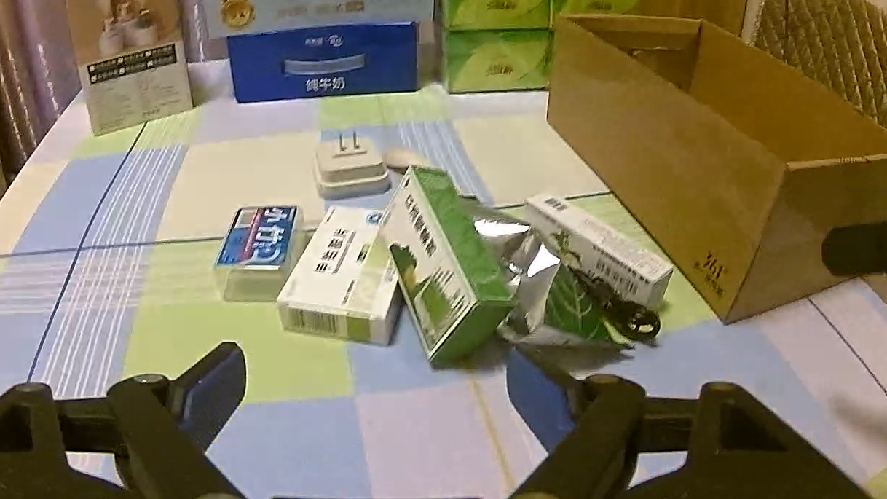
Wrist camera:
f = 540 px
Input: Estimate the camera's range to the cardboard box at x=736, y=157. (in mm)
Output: 297mm
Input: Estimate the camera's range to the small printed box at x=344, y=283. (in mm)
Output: 347mm
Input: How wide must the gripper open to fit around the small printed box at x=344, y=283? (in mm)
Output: 69mm
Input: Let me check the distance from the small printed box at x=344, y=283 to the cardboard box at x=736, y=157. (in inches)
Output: 10.7in
